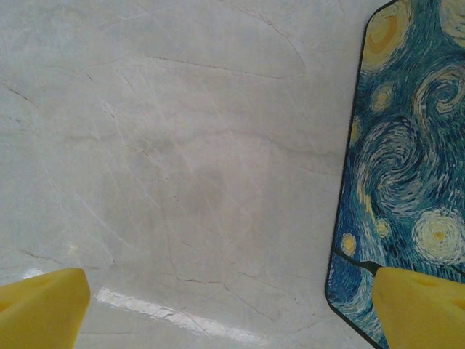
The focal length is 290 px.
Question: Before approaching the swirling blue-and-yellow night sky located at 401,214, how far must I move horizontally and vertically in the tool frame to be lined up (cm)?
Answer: right by 11.1 cm, down by 3.0 cm

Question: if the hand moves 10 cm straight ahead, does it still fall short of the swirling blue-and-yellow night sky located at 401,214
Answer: no

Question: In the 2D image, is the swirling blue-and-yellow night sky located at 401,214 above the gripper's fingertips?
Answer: yes

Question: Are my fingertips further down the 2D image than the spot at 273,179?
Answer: yes

